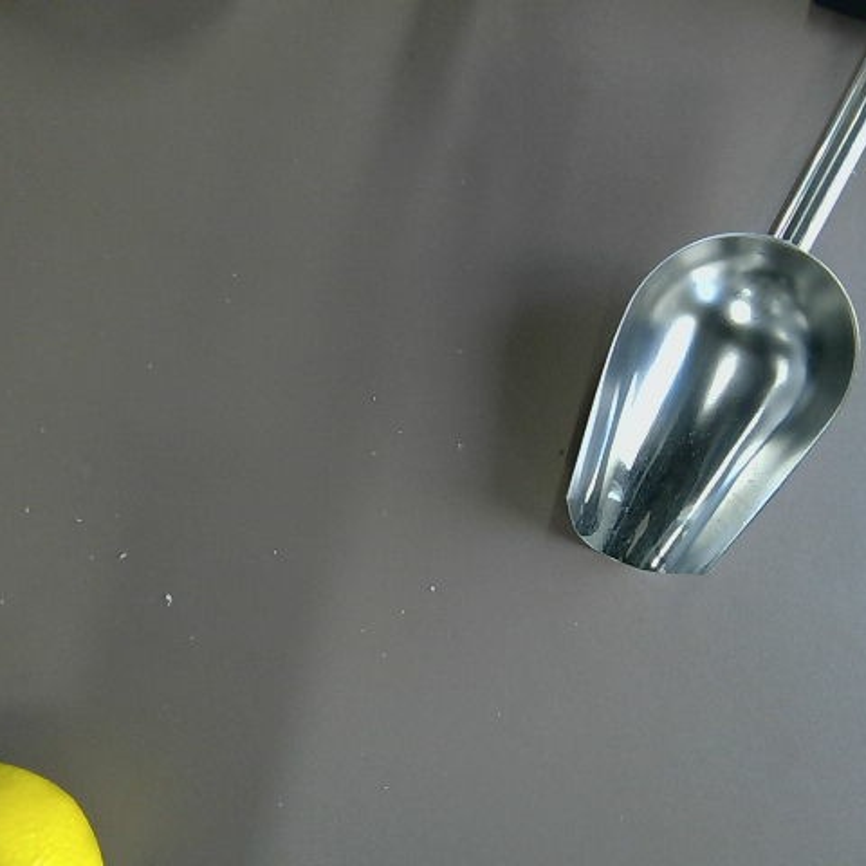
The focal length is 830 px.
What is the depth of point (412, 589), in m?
0.36
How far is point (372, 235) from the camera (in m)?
0.37
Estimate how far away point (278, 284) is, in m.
0.37
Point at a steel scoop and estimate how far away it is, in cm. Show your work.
Pixel: (717, 406)
Opposite edges: (663, 261), (857, 339)
Span in pixels = √((857 − 663)² + (339 − 261)²) = 209 px
Actual span ≈ 8.3 cm
Depth = focal length × actual span ÷ span in pixels = 830 × 8.3 ÷ 209 = 33.0 cm
